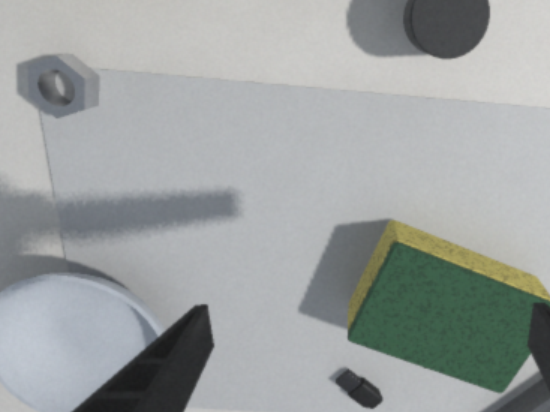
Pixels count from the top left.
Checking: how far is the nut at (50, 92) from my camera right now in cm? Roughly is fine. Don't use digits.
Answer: twenty-five centimetres
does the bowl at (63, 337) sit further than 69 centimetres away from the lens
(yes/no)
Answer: no
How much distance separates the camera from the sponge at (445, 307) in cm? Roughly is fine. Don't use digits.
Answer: twenty-three centimetres
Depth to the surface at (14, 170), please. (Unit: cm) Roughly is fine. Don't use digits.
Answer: twenty-eight centimetres
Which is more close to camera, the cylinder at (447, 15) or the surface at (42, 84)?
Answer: the cylinder at (447, 15)
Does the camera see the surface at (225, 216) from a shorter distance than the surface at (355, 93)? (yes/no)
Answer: no
